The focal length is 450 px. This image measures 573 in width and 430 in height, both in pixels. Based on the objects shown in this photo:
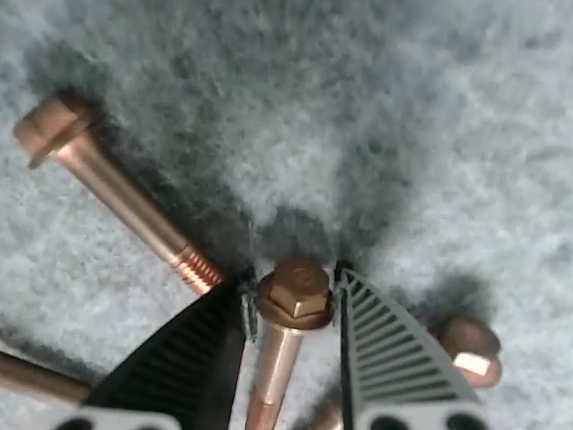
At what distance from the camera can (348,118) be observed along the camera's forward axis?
0.095 m

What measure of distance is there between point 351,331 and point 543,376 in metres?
0.067

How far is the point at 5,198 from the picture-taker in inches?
4.35

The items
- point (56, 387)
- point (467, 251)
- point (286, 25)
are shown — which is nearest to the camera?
point (286, 25)

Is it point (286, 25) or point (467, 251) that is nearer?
point (286, 25)

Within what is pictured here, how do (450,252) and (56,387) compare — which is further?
(56,387)

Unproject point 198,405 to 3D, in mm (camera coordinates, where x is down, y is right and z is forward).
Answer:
(36, -17, 85)

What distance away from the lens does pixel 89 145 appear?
100 millimetres

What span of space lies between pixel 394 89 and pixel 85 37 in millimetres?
63

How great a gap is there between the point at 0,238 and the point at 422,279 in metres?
0.109

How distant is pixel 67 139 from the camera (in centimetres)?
9.6

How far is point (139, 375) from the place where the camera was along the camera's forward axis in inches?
3.37

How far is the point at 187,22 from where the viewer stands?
0.089 metres

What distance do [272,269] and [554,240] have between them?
0.066 m

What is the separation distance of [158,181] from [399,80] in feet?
0.190

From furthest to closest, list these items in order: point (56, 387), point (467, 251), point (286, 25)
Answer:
1. point (56, 387)
2. point (467, 251)
3. point (286, 25)

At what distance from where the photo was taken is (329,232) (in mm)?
109

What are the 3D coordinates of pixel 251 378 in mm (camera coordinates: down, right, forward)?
(50, -11, 138)

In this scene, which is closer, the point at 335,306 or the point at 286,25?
the point at 286,25

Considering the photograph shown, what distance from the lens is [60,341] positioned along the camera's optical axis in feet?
0.436

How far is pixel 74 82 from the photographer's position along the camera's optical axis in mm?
96

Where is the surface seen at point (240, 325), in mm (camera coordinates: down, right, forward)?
(27, -11, 110)

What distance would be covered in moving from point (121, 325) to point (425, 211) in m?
0.088
